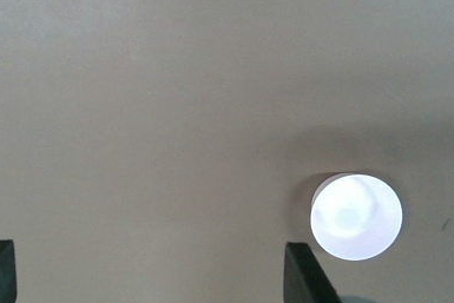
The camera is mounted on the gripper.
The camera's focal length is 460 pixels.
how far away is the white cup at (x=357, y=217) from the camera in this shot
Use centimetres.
63.3
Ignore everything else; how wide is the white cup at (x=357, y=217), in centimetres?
12.1
